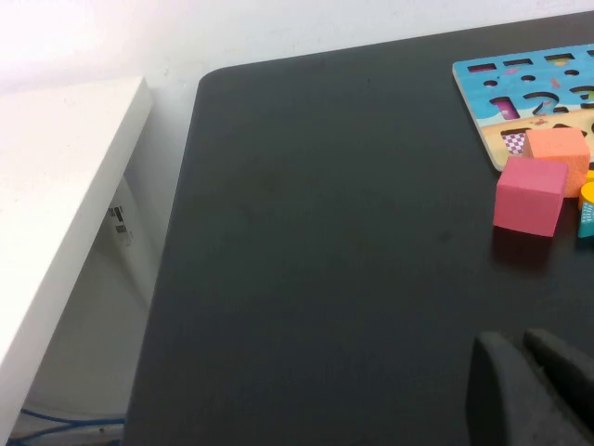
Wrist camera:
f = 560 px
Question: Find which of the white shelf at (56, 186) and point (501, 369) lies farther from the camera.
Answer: The white shelf at (56, 186)

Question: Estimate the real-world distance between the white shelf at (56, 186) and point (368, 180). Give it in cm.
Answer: 24.0 cm

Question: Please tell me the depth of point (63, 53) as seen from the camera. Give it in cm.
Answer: 57.2 cm

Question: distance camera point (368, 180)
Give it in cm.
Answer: 39.7 cm

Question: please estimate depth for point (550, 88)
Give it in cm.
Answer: 44.3 cm

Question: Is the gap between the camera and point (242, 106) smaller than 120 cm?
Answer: Yes

